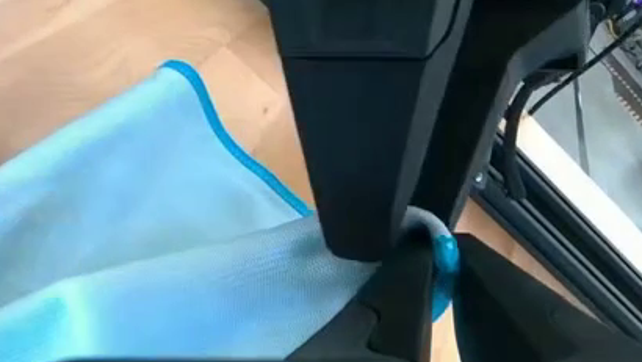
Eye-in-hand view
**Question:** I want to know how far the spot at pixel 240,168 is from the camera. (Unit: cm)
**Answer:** The depth is 24.0 cm.

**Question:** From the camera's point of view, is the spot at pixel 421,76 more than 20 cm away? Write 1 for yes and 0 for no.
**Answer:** 0

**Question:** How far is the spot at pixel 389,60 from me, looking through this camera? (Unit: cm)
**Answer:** About 8.6 cm.

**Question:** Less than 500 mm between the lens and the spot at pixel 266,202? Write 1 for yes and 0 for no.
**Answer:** 1

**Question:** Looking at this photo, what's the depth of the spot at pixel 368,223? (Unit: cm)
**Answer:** 9.4 cm from the camera.

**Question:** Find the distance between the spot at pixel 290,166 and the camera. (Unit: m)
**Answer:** Maybe 0.268 m.

